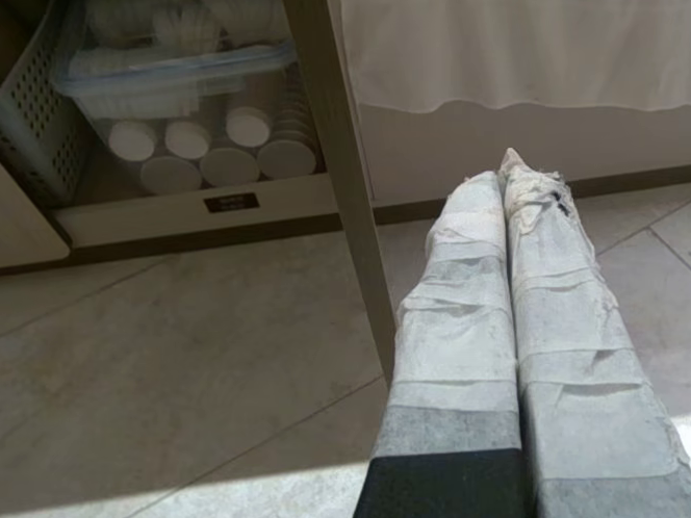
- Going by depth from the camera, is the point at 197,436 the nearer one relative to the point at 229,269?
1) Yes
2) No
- 1
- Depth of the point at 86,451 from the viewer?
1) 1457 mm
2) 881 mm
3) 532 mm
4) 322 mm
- 2
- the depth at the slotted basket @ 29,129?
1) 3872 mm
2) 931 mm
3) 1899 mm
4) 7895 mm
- 2
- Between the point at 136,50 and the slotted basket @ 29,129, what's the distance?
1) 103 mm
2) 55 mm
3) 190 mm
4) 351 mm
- 3
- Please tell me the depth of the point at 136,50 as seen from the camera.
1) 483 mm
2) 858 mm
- 2
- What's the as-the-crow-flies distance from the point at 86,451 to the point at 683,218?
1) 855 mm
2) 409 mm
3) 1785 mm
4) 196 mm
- 1
